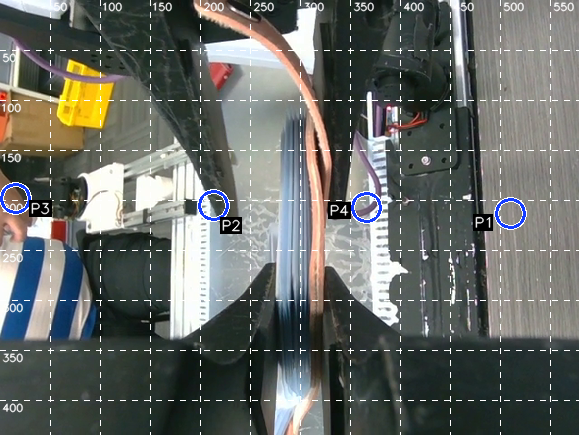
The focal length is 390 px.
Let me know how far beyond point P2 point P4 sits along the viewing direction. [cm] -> about 35.6 centimeters
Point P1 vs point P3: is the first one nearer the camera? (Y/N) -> Y
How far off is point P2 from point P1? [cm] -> about 35.4 centimeters
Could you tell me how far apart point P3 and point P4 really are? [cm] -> about 73.7 centimeters
